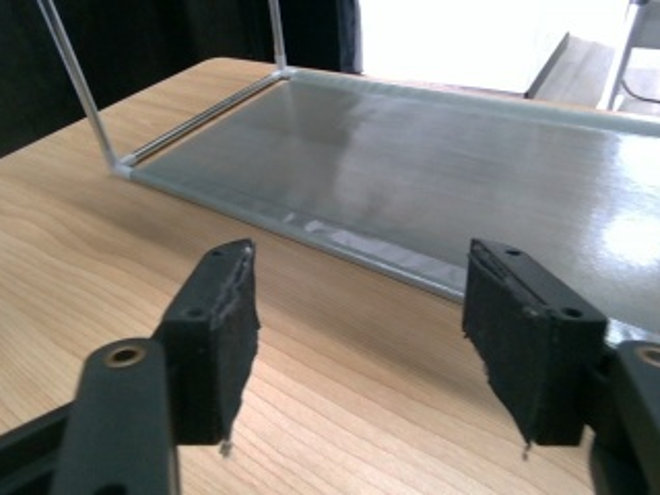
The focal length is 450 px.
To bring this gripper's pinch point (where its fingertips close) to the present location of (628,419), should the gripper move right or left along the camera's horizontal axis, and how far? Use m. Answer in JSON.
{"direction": "right", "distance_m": 0.031}

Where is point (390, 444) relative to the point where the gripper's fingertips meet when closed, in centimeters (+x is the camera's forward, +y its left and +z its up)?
(9.8, -2.1, -8.6)

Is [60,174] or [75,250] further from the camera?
[60,174]

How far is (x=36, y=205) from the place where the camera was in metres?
0.41

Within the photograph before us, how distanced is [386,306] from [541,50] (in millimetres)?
1899

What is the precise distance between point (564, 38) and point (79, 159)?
232.4 cm

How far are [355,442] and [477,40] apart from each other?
1831 mm

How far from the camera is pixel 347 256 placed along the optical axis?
0.31 meters

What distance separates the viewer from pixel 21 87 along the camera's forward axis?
111.0 cm

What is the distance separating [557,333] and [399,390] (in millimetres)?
175

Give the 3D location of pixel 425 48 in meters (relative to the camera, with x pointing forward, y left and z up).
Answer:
(1.839, -0.393, 0.817)

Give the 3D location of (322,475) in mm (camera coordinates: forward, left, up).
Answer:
(203, 3, -104)

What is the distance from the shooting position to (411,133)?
424 mm

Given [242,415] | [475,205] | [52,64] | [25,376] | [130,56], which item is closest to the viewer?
[242,415]

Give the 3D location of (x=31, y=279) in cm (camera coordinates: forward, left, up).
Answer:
(32.7, 22.1, -2.4)

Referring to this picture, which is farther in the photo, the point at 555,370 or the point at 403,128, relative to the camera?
the point at 403,128

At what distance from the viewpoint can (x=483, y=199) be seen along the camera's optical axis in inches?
13.31

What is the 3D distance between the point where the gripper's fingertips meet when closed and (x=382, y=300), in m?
0.17

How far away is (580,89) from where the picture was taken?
1822 mm

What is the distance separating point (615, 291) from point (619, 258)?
3.0 centimetres

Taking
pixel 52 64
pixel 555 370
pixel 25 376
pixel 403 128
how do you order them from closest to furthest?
1. pixel 555 370
2. pixel 25 376
3. pixel 403 128
4. pixel 52 64

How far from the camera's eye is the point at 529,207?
0.33 metres

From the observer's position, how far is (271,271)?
0.31 m

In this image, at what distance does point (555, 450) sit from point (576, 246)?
0.464ft

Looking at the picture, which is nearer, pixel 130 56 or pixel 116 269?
pixel 116 269

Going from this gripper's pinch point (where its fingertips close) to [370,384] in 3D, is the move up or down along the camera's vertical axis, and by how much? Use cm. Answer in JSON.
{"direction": "down", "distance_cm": 6.5}

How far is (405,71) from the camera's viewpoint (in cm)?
194.2
